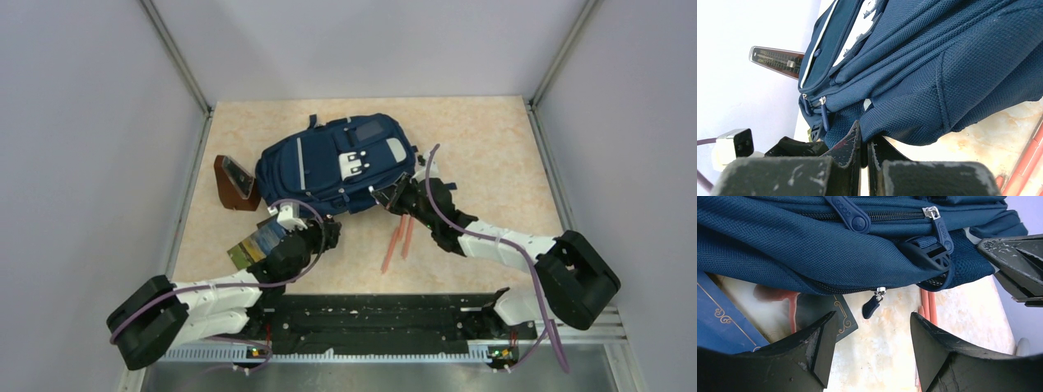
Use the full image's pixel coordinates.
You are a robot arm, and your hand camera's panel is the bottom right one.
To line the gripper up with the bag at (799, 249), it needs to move 3.7 cm to the left.
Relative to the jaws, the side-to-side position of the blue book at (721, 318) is 11.4 cm to the left.
